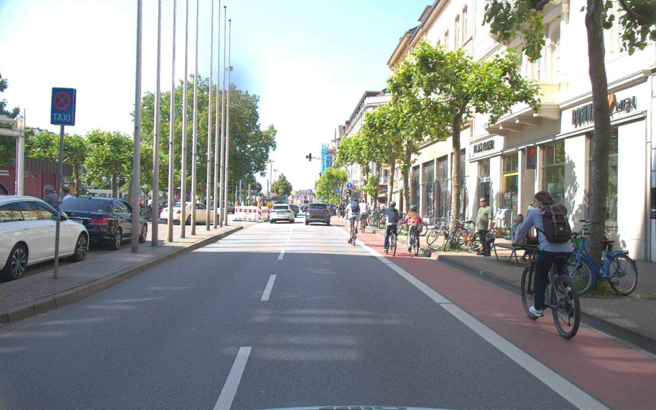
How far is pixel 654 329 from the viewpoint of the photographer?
22.1ft

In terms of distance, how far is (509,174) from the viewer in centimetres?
2619

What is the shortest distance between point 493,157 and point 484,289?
60.2 ft

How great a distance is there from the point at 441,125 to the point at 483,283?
11.1 metres

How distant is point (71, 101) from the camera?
9770 millimetres

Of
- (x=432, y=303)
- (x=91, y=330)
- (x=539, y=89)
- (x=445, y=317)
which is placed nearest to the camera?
(x=91, y=330)

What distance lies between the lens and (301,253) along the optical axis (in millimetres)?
16500

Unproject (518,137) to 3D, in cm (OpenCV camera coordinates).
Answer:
(834, -277, 2482)

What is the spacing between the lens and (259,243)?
2081 cm

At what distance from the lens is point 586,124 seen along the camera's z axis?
1895cm

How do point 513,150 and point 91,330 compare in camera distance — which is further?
point 513,150

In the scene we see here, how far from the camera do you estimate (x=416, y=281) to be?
37.0ft

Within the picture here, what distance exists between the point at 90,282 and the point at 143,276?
2.06 m

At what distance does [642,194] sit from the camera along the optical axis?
15816mm

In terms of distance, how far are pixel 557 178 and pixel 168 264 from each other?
16122mm

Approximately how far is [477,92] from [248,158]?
59.6 meters

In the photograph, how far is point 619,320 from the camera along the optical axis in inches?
285

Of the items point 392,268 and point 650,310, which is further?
point 392,268

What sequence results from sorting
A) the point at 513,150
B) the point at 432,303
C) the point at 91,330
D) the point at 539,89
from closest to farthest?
the point at 91,330 < the point at 432,303 < the point at 539,89 < the point at 513,150

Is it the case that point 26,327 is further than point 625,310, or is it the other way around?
point 625,310

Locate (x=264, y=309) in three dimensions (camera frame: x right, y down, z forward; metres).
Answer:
(-1.00, 1.49, 8.00)

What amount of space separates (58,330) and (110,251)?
932cm

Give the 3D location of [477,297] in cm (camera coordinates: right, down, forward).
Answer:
(249, 158, 957)
